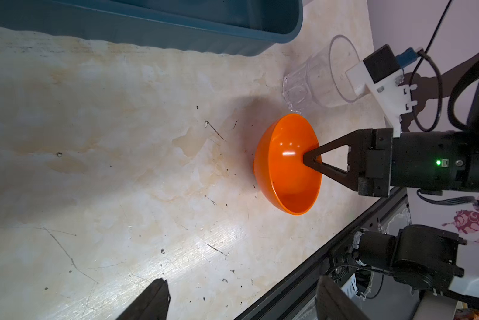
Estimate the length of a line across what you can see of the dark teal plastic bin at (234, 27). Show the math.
Physical span ≈ 27.0 cm
Edges: (8, 28), (300, 28)
Span in pixels = 300 - 8 = 292 px
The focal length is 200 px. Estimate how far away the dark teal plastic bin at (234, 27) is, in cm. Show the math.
Distance from the camera = focal length · physical span / span in pixels = 200 · 27.0 / 292 = 18.5 cm
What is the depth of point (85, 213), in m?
0.182
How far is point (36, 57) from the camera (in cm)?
16.8
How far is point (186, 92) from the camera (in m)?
0.240
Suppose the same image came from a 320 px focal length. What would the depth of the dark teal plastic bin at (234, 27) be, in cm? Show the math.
Distance from the camera = focal length · physical span / span in pixels = 320 · 27.0 / 292 = 29.6 cm
